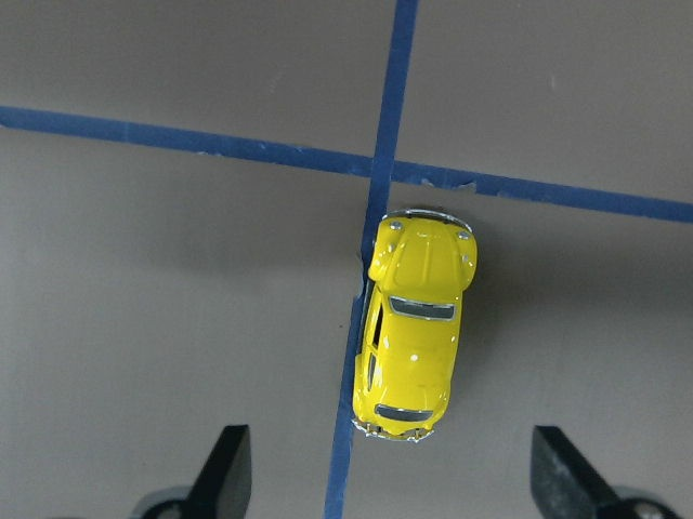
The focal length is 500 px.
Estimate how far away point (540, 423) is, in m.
0.265
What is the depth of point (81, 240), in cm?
24.3
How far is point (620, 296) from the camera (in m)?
0.254
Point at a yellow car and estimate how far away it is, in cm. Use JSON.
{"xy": [422, 269], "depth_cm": 22.1}
